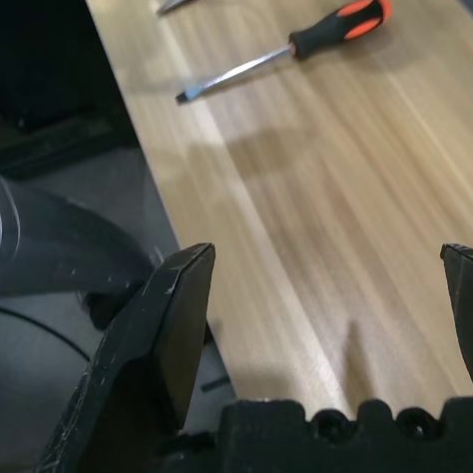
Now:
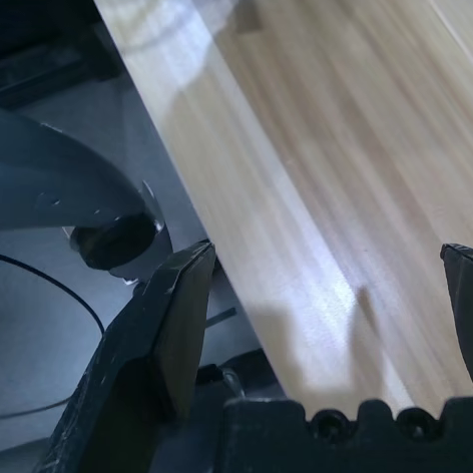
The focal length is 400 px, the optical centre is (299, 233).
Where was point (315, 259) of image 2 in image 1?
[301, 342]
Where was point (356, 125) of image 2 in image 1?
[345, 220]
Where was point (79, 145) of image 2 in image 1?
[100, 217]
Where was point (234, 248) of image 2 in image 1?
[228, 329]
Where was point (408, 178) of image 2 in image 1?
[390, 270]
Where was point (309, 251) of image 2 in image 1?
[296, 334]
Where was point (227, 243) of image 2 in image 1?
[222, 324]
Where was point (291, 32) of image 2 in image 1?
[291, 136]
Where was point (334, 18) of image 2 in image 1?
[329, 125]
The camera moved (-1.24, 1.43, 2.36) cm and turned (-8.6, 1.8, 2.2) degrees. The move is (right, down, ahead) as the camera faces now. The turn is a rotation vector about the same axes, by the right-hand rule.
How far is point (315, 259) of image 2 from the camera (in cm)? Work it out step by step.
Same point in image 1: (301, 342)
Lens distortion: small
Without the rotation = (301, 342) rotated by (8.6, -1.8, -2.2) degrees = (291, 280)
Parallax in x = 291 − 315 = -24 px
Pixels from centre = 291 − 299 = -8 px
Depth = (focal length × move right − pixels from centre × move ahead) / parallax = (400 × (-1.24) − (-8) × 2.36) / (-24) = (-496 − (-18.88)) / (-24) = -477.12 / (-24) = 19.9 cm
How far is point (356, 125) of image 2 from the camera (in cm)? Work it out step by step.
Same point in image 1: (345, 220)
Lens distortion: small
Without the rotation = (345, 220) rotated by (8.6, -1.8, -2.2) degrees = (331, 158)
Parallax in y = 158 − 125 = 33 px
Pixels from centre = 158 − 233 = -75 px
Depth = (focal length × move down − pixels from centre × move ahead) / parallax = (400 × 1.43 − (-75) × 2.36) / 33 = (572 − (-177)) / 33 = 749 / 33 = 22.7 cm
